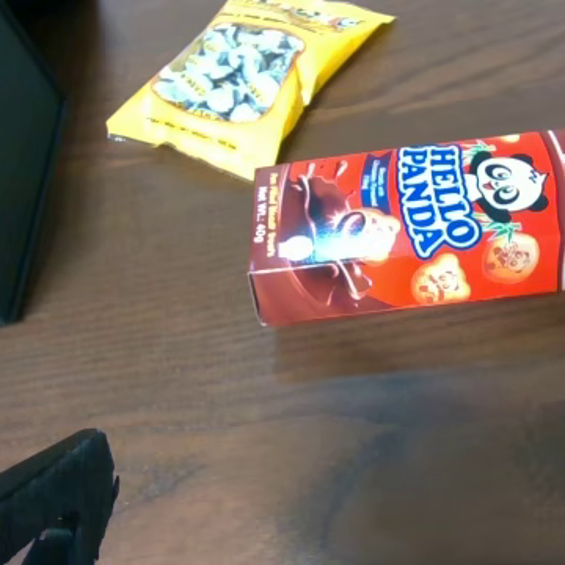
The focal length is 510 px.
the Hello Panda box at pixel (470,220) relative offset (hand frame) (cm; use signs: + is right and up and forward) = +4.4, +1.2, +11.2
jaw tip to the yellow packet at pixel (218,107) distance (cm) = 23.7
